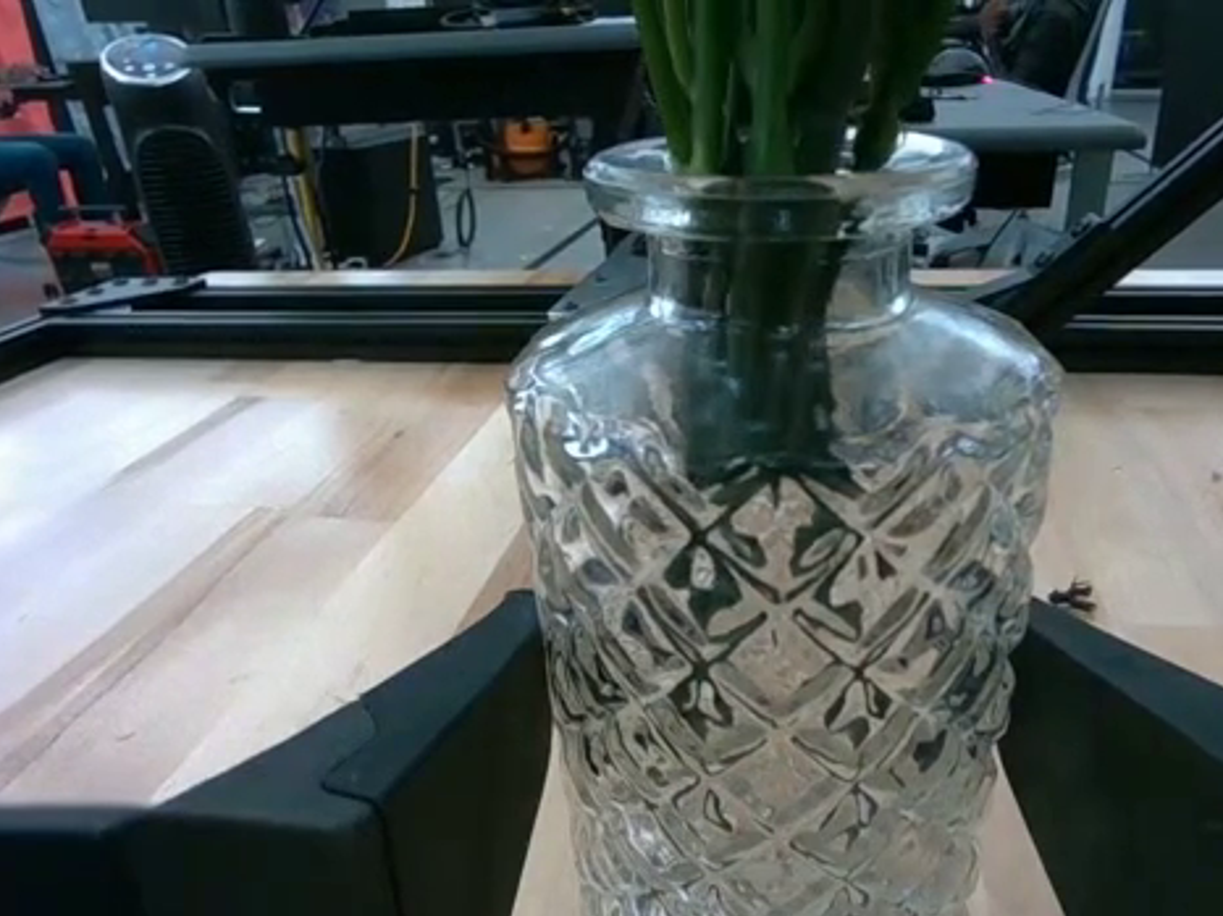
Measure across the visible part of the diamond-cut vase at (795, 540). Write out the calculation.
Actual size ≈ 4.9 cm
Endpoints: (534, 540), (1030, 540)
Size in pixels = 1030 - 534 = 496 px
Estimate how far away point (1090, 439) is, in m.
0.32
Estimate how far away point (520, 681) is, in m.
0.09
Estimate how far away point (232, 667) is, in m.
0.22
